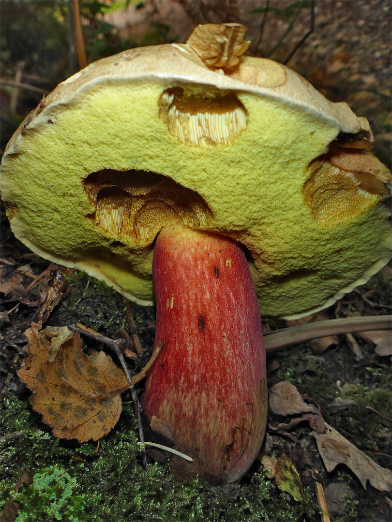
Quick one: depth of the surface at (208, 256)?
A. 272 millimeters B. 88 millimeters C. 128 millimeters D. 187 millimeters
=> C.
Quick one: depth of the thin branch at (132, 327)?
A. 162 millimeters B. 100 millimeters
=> A.
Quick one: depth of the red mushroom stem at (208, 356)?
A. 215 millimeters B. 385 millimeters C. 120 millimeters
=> C.
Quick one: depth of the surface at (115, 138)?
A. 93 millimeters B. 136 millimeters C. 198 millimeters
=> A.
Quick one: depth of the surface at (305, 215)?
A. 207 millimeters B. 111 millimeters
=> B.
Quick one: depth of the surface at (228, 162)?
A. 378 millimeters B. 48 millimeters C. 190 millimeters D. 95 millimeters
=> D.
